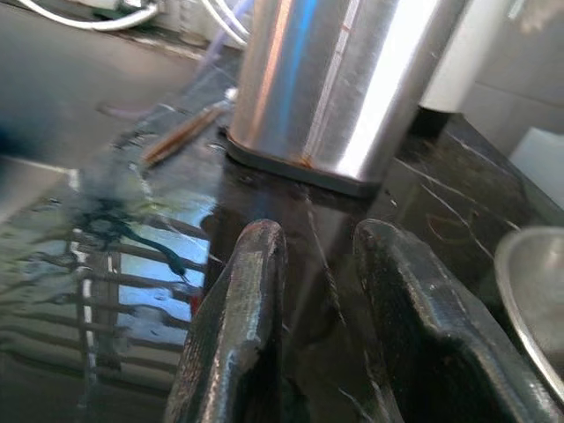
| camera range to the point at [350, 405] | 11.4 centimeters. |
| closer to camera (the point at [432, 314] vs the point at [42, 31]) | The point at [432, 314]. |
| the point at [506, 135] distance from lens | 54.7 centimeters. |
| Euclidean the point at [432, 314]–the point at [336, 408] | 7.0 centimeters. |
